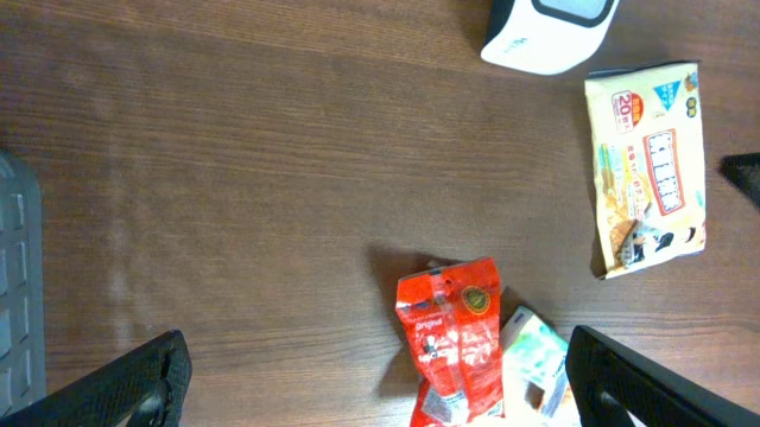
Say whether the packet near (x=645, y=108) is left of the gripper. no
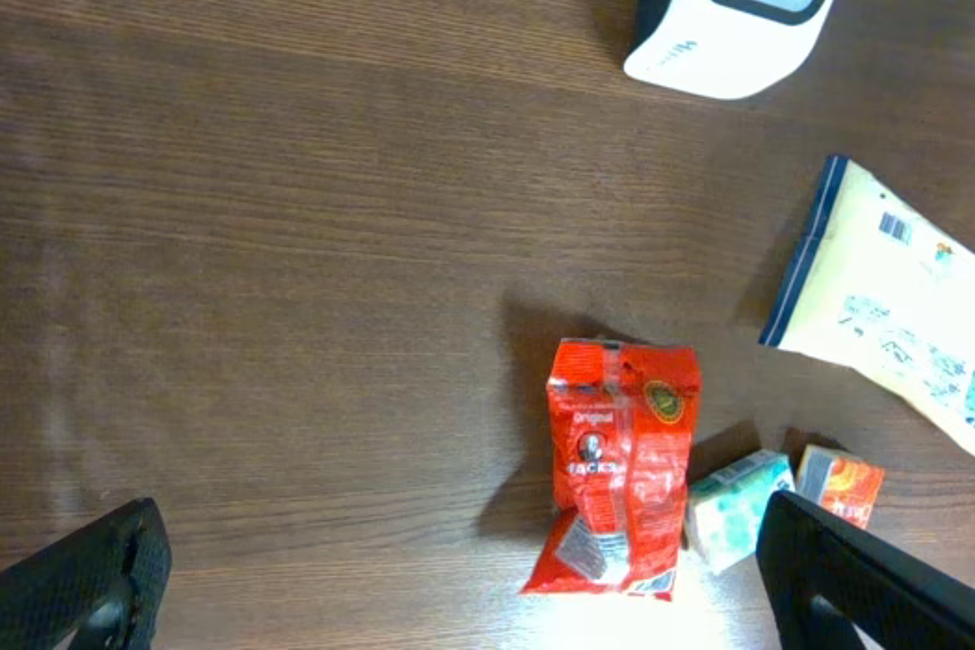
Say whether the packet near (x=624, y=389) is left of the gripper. no
